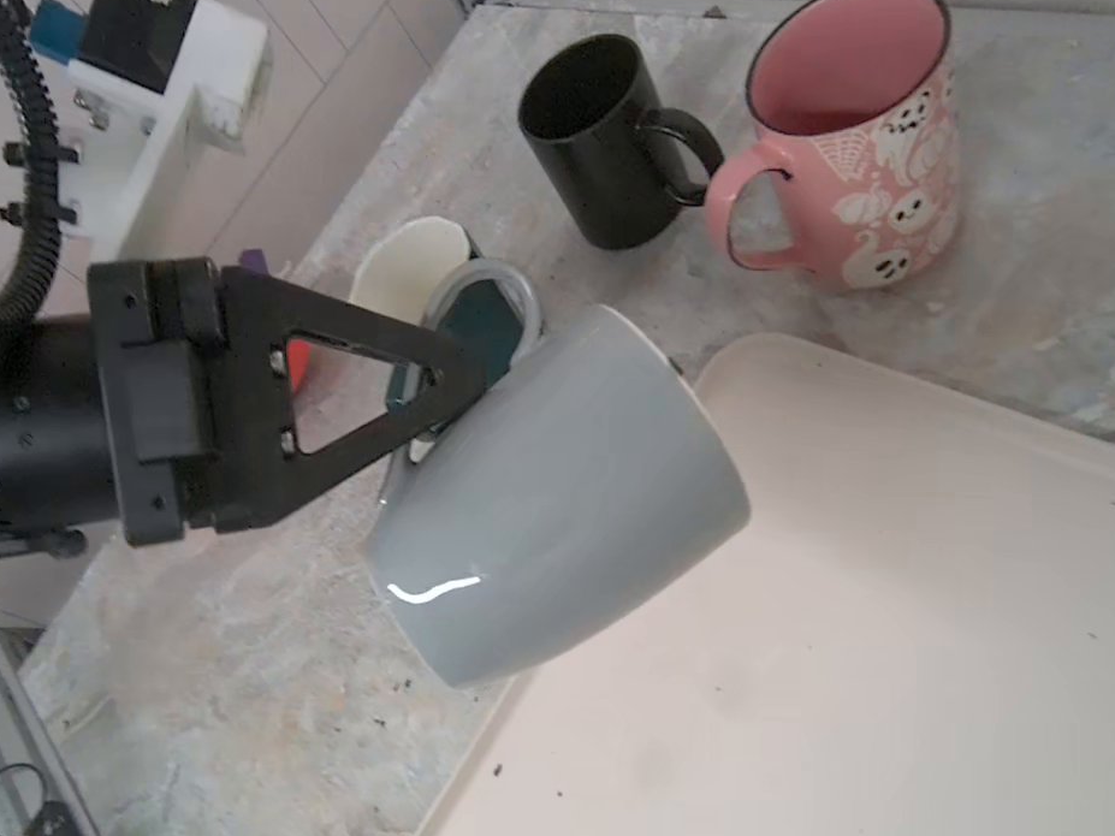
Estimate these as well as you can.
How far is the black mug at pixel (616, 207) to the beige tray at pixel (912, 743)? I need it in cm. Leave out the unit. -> 33.3
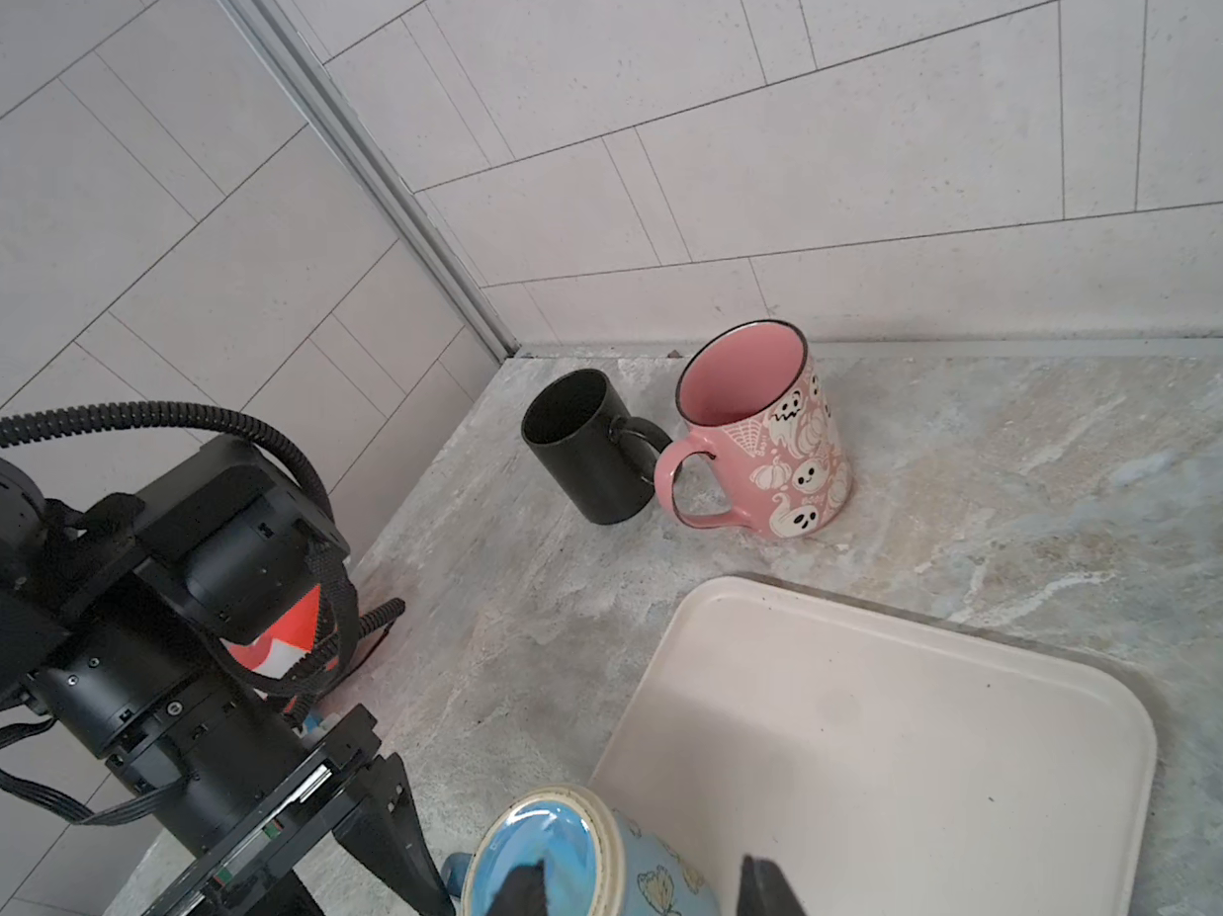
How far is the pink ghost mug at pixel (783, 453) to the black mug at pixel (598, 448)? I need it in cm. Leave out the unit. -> 16.1
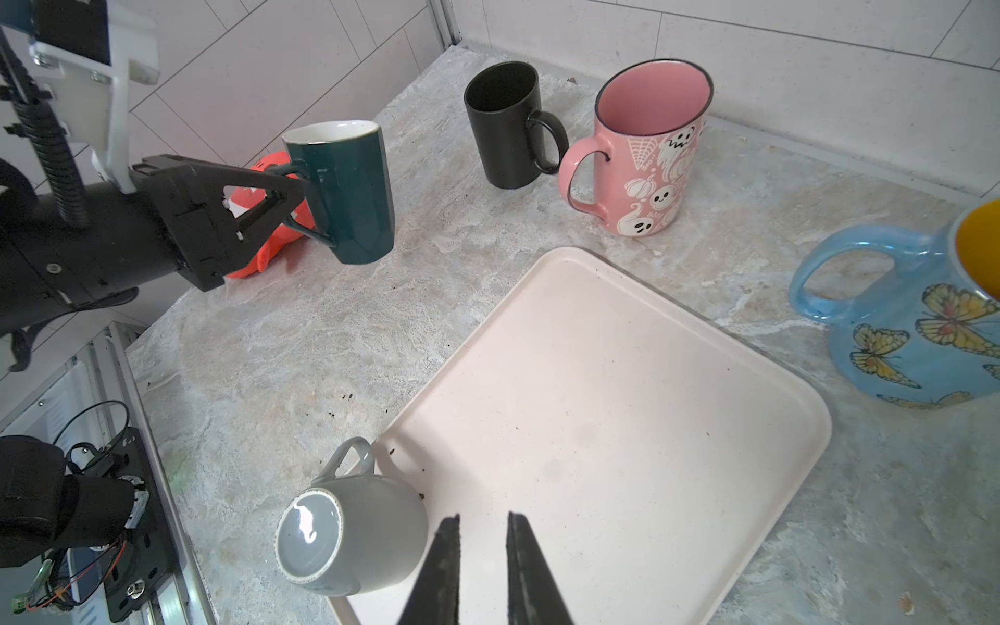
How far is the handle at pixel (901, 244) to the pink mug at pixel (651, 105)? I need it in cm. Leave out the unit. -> 20.3
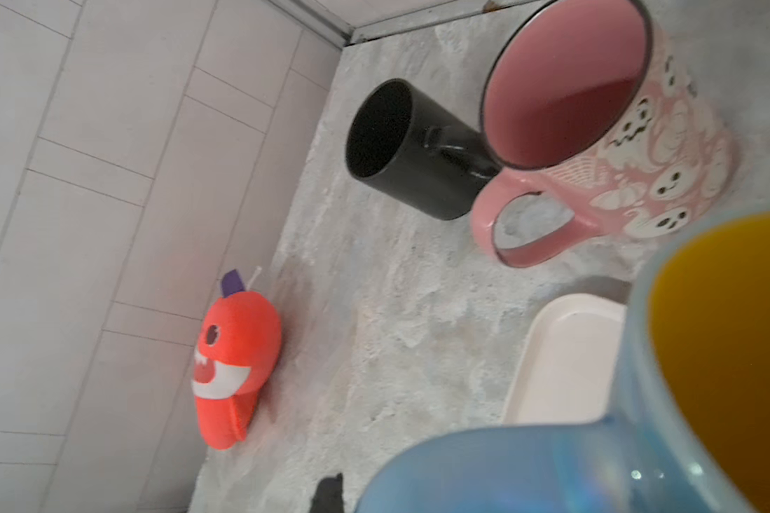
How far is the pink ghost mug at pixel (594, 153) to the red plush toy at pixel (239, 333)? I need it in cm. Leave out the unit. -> 42.2
